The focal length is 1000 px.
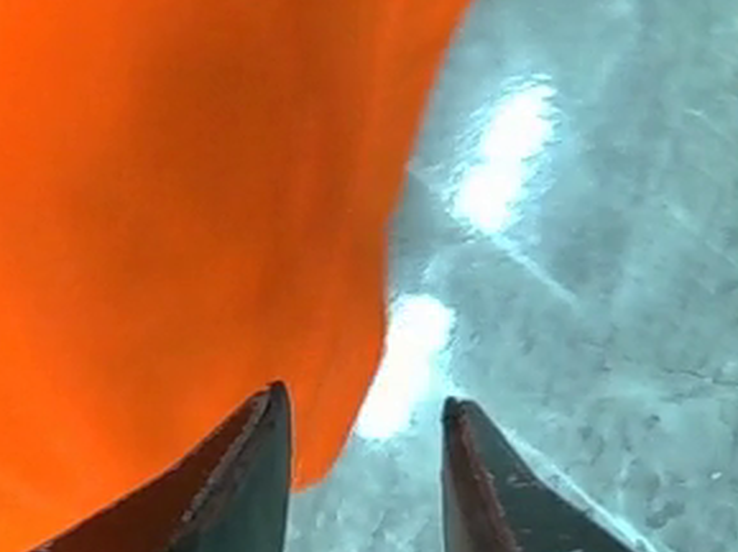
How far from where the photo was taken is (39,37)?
6.40 inches

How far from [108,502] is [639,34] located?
0.428ft

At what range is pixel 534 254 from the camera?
194 mm

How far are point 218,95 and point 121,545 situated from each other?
9.7 centimetres

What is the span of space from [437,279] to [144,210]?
0.188 ft

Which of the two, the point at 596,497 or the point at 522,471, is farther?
the point at 596,497

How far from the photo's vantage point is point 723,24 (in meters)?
0.18

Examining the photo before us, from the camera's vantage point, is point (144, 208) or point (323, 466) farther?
point (323, 466)

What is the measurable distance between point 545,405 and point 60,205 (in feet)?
0.34

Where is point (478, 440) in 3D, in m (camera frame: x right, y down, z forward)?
(0.014, 0.020, 0.122)

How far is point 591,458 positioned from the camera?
0.693 ft

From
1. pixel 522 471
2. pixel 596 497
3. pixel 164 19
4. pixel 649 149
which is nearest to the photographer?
pixel 522 471

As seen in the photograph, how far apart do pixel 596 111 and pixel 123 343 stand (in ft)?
0.32

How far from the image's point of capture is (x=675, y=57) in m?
0.18

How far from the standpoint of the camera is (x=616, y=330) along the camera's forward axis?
201 millimetres

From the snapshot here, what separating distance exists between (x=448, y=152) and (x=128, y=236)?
2.34 inches

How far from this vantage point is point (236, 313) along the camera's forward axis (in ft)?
0.60

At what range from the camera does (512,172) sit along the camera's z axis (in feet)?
0.62

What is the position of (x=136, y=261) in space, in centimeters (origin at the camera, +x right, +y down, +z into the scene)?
(-4.0, -0.2, 17.5)

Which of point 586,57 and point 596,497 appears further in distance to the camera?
point 596,497

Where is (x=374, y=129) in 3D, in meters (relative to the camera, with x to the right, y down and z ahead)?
(0.001, -0.026, 0.179)

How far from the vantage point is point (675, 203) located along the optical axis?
0.19 m

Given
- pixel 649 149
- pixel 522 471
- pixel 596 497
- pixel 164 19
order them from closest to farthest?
pixel 522 471, pixel 164 19, pixel 649 149, pixel 596 497
